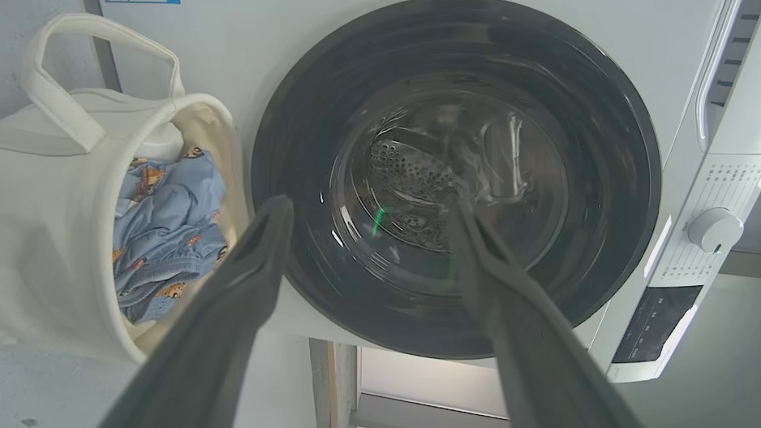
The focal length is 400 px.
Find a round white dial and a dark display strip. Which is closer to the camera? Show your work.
Round white dial: pixel (713, 231), depth ~ 46.7 cm
Dark display strip: pixel (655, 324), depth ~ 56.4 cm
Comparison: 46.7 < 56.4
Closer to the camera: round white dial
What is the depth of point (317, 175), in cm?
53.2
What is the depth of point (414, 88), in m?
0.48
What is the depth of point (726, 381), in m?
1.67
